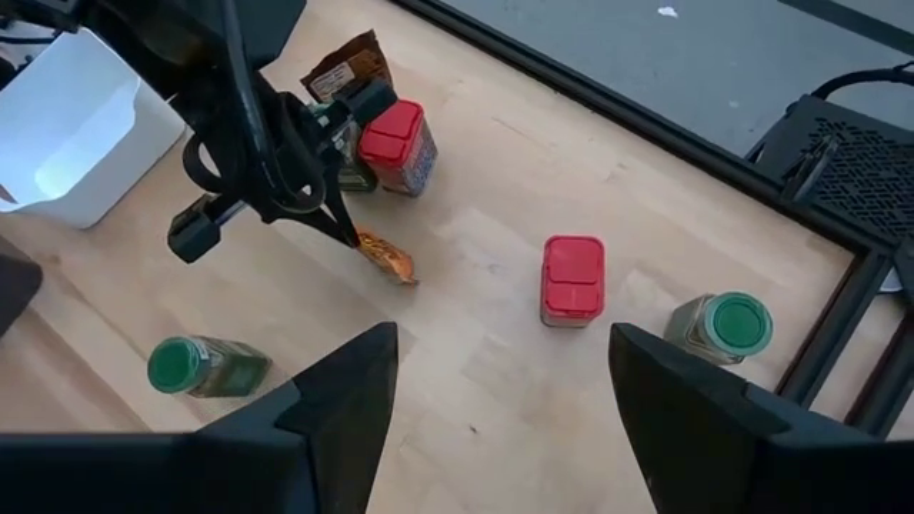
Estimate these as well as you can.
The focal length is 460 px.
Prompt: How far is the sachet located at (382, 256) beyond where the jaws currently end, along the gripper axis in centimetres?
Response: 30.1

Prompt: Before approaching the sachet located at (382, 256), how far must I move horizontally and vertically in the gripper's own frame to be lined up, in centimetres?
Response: left by 8.1, down by 9.0

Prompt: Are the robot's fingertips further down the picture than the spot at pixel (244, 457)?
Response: no

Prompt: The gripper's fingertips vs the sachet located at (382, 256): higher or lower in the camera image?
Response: lower

